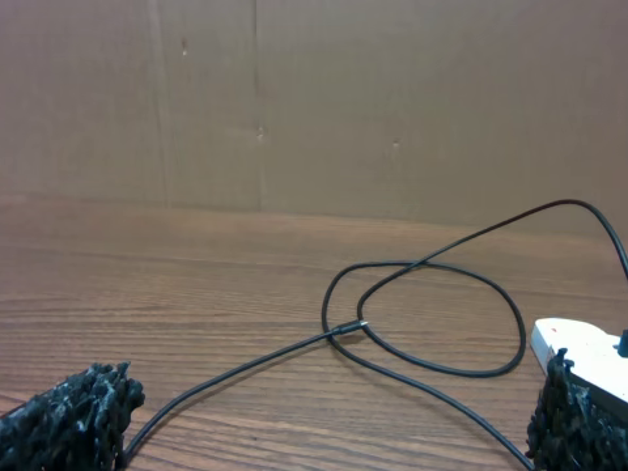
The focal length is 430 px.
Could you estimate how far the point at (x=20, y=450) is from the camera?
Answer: 6.6 centimeters
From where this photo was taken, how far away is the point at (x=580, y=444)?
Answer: 7.8 centimeters
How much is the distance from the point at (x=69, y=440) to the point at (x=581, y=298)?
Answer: 49.8 centimeters
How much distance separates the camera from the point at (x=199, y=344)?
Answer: 37.9 centimeters
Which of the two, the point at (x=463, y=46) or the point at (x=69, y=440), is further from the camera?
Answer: the point at (x=463, y=46)
